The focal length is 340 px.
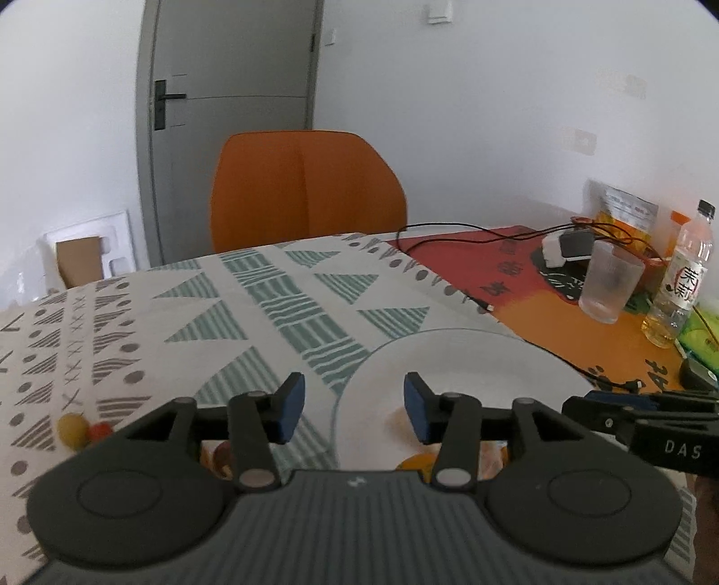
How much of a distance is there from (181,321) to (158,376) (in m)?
0.080

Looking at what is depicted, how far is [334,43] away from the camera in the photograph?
125.2 cm

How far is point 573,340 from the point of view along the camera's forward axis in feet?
1.132

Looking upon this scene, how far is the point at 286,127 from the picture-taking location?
1.505 metres

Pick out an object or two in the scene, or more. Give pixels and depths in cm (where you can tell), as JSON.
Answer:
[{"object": "orange chair", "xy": [306, 188], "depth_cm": 74.6}, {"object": "bottle", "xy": [680, 279]}, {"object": "yellow fruit", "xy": [71, 430]}, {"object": "white plate", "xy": [472, 359], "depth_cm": 25.9}, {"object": "ribbed glass", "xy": [608, 285]}]

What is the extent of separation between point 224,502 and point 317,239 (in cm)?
48.1

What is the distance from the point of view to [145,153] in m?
1.175

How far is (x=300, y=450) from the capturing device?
20.0 cm

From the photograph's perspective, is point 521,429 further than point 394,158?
No

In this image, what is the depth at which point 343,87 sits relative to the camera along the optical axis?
4.211 ft

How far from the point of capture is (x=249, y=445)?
0.071 metres

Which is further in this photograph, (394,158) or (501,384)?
(394,158)

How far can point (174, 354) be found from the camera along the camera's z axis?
0.847 feet

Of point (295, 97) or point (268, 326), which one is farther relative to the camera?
point (295, 97)

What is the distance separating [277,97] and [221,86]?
29.6 centimetres

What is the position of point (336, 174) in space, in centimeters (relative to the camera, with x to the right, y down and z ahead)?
(-4.8, -30.0, 76.1)

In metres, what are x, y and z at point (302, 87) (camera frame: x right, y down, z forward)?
(-0.276, -1.082, 1.439)

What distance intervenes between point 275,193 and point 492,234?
469 millimetres
